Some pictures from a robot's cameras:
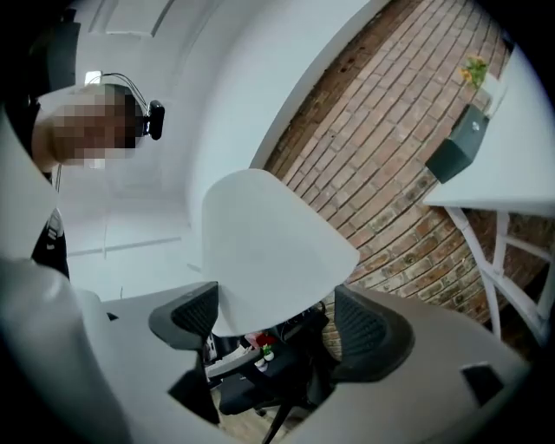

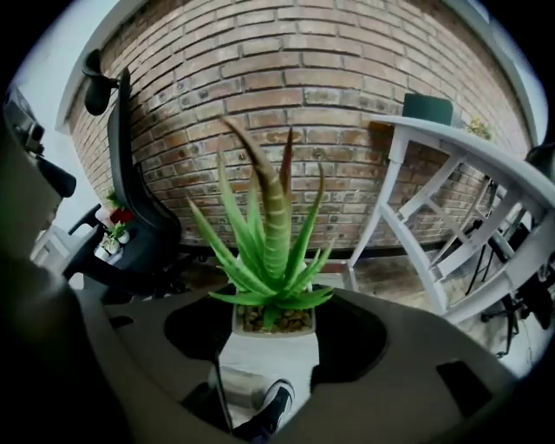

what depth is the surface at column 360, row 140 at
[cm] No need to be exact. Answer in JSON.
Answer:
{"value_cm": 36}
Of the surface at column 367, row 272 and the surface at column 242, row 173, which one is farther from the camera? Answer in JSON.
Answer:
{"value": "surface at column 367, row 272"}
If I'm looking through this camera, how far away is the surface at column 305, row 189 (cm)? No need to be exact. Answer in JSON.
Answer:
{"value_cm": 51}
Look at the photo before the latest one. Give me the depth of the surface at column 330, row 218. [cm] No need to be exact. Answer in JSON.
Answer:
{"value_cm": 57}
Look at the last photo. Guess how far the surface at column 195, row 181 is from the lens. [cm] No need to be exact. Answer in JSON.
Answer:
{"value_cm": 52}
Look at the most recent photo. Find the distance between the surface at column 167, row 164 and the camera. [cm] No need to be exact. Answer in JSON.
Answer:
{"value_cm": 46}
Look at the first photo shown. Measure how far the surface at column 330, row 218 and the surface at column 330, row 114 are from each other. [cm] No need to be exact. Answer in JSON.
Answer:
{"value_cm": 50}
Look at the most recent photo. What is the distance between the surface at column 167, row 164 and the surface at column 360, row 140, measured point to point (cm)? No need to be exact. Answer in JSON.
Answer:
{"value_cm": 77}
